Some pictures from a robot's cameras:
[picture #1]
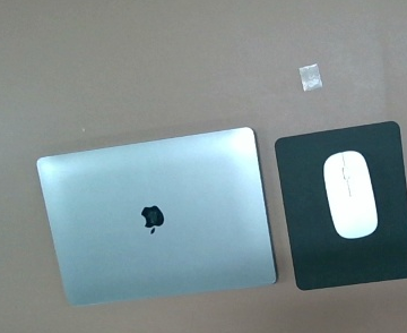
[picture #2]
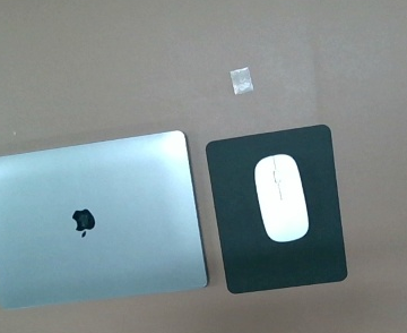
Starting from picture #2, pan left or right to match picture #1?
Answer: left
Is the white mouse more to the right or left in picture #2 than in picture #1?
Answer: left
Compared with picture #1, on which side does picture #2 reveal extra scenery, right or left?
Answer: right
